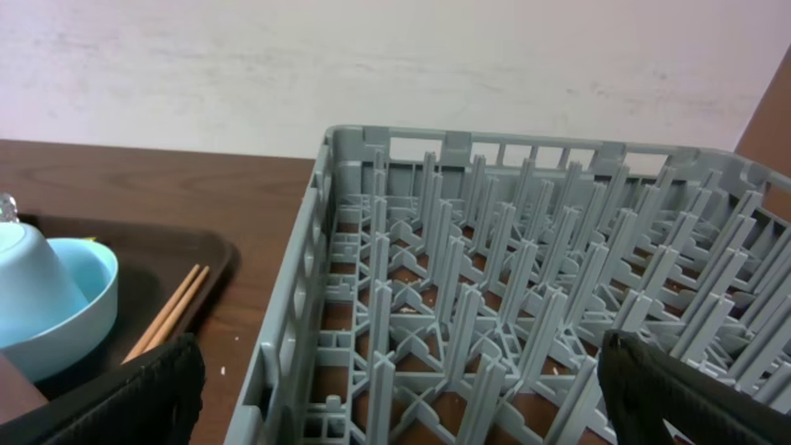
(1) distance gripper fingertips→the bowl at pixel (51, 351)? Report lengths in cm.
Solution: roughly 27.2 cm
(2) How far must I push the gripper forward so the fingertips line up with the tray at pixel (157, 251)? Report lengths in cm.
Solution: roughly 26.5 cm
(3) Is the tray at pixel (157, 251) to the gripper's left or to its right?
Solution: left
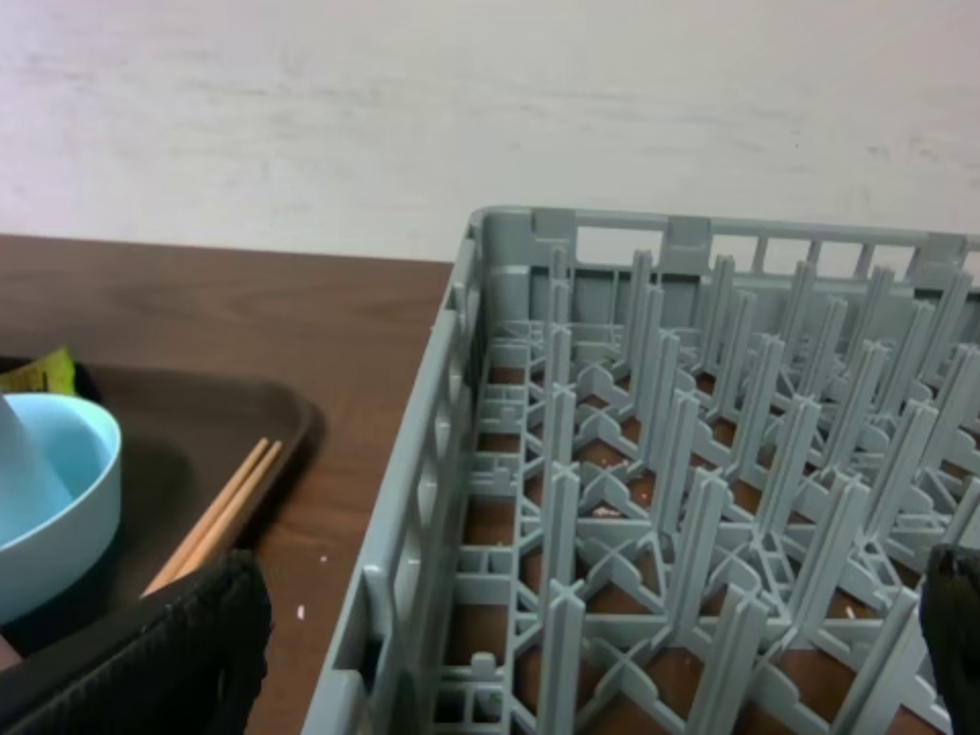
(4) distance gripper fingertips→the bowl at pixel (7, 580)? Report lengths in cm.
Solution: roughly 27.0 cm
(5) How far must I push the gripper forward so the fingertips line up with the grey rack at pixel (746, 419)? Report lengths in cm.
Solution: roughly 23.7 cm
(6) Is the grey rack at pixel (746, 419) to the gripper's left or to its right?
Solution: right
